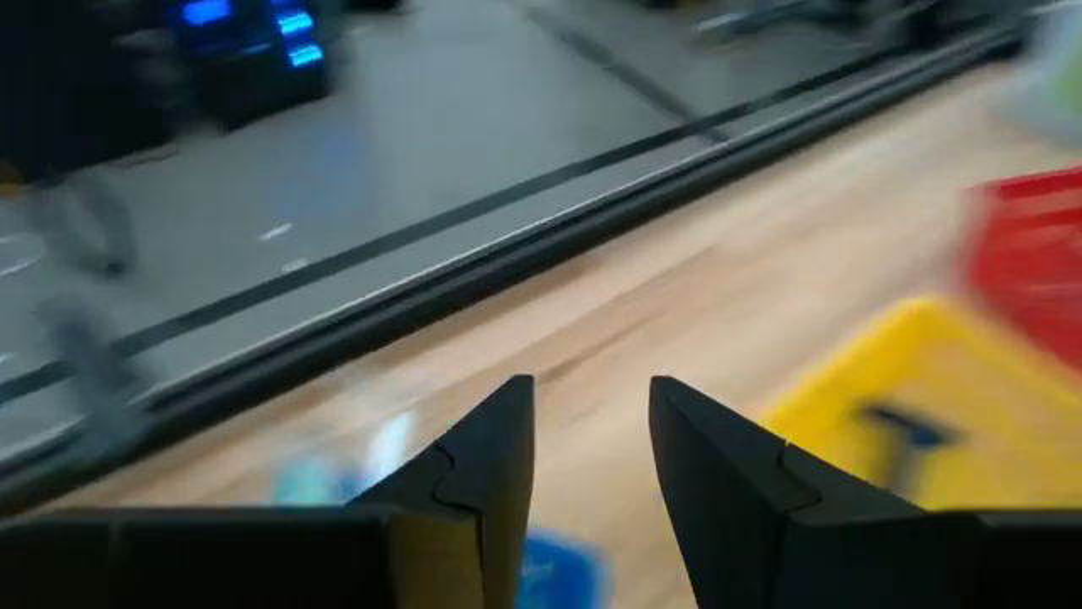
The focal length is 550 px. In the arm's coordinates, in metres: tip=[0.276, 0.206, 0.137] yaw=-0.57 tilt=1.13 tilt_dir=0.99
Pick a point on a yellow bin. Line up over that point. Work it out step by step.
Yellow bin: pixel (937, 411)
Spot straight below the gripper: (574, 564)
Error right in the image ≈ 0.172 m
Error up in the image ≈ 0.080 m
Image right, in the arm's axes = (cos(yaw), sin(yaw)) = (cos(-0.57), sin(-0.57)) = (0.842, -0.540)
Image up, in the arm's axes = (-sin(yaw), cos(yaw)) = (0.540, 0.842)
Move = error right × image right + error up × image up = 0.172 × (0.842, -0.540) + 0.080 × (0.540, 0.842) = (0.188, -0.026) m
Goal = tip + move = (0.276, 0.206) + (0.188, -0.026) = (0.464, 0.180) m
Distance to move = √(0.188² + (-0.026)²) = 0.190 m
Lined up already (within 0.02 m)? 0.190 ≥ 0.02, so no
